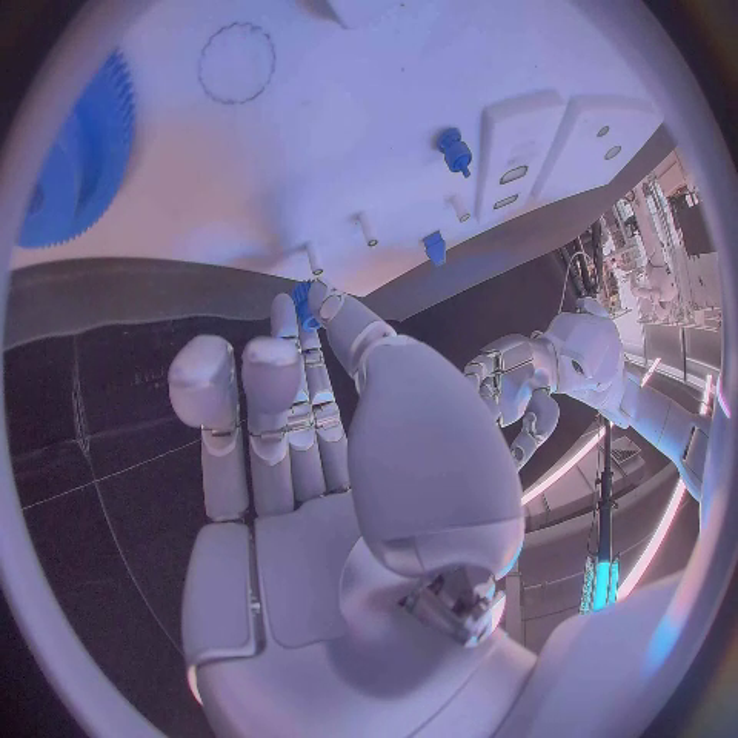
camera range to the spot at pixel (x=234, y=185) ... 2.7 in
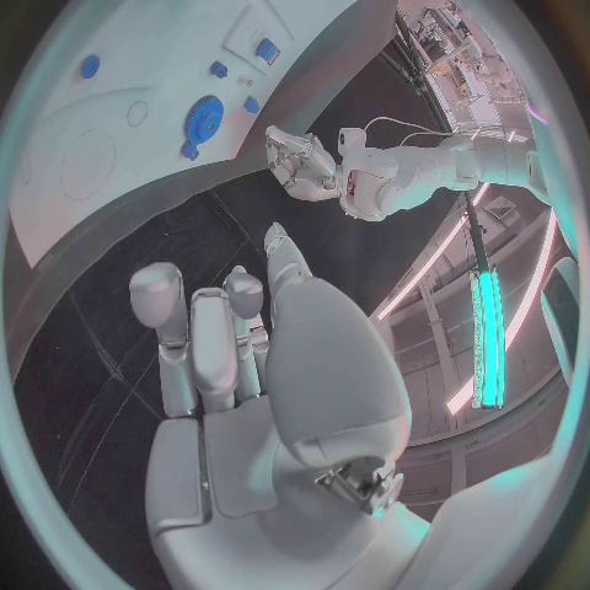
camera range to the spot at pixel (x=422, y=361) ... 84.1 in
